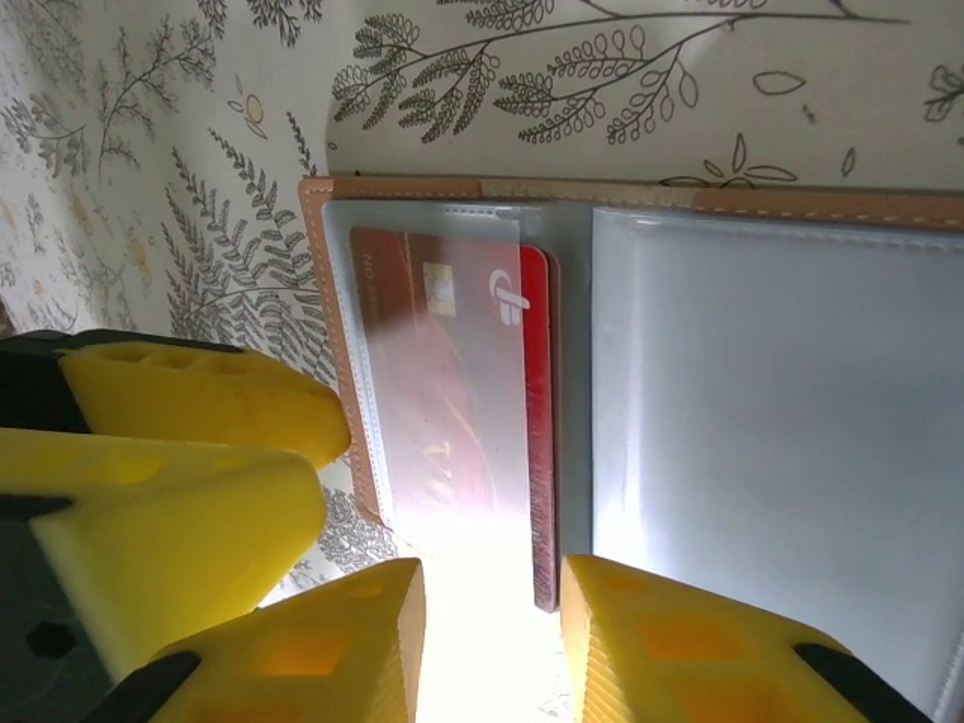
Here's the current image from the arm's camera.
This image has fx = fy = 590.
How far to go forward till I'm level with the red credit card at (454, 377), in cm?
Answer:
4.6cm
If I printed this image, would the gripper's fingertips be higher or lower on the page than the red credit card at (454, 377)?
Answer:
lower
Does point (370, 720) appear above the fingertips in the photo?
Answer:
no
